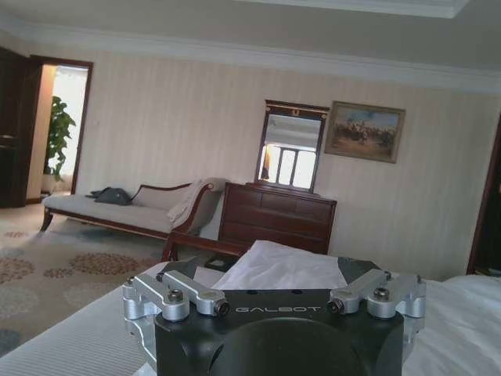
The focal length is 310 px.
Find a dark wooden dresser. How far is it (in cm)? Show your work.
Location: (291, 218)
Edge pixels: (223, 210), (331, 226)
Size in the image = √((331 - 223)² + (226 - 210)²) = 109 px
True size ≈ 113.2 cm
Depth = focal length · true size / size in the image = 310 · 113.2 / 109 = 321.9 cm
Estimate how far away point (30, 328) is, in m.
1.61
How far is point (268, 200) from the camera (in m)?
3.20
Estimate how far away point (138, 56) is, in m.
3.86
